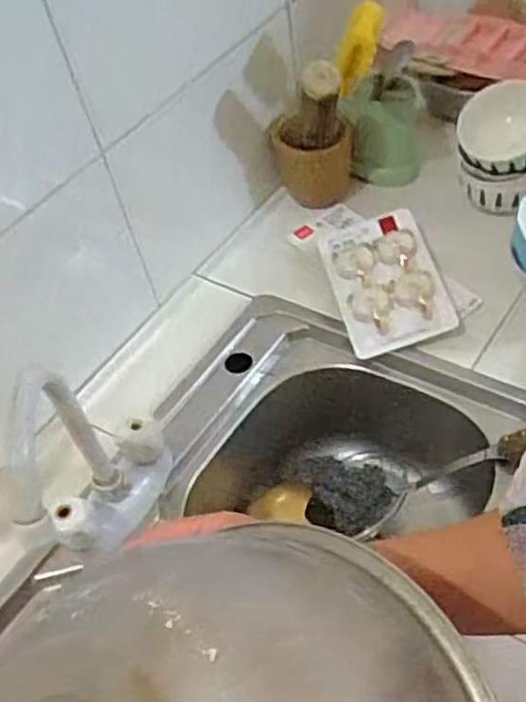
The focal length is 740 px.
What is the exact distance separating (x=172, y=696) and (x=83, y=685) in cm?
5.1

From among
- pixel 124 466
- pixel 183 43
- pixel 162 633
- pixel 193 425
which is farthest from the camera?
pixel 183 43

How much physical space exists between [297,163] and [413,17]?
1.095ft

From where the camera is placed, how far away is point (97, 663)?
29.7 cm

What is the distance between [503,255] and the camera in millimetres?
875

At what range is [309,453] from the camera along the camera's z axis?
885 millimetres

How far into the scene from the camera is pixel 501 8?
114.1cm

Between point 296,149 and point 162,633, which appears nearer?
point 162,633

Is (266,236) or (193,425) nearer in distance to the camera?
(193,425)

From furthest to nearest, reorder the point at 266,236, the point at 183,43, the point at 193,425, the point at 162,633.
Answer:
1. the point at 183,43
2. the point at 266,236
3. the point at 193,425
4. the point at 162,633

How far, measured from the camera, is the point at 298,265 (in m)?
0.957

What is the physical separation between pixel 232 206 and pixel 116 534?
0.488 m

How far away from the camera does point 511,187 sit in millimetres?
885

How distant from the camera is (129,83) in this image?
4.303 ft

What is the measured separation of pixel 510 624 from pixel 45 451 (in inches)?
20.71

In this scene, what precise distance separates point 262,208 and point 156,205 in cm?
14.3

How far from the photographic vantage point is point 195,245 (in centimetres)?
106.6

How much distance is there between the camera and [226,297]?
36.78 inches

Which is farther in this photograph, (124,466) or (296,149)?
(296,149)

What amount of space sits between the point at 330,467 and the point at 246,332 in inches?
7.36

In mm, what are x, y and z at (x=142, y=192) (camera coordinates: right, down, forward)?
(-147, -193, 1005)

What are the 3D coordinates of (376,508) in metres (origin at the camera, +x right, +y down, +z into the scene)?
(0.129, 0.178, 0.821)

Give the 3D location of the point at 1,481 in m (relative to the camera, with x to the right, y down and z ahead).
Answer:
(-0.259, 0.134, 0.771)
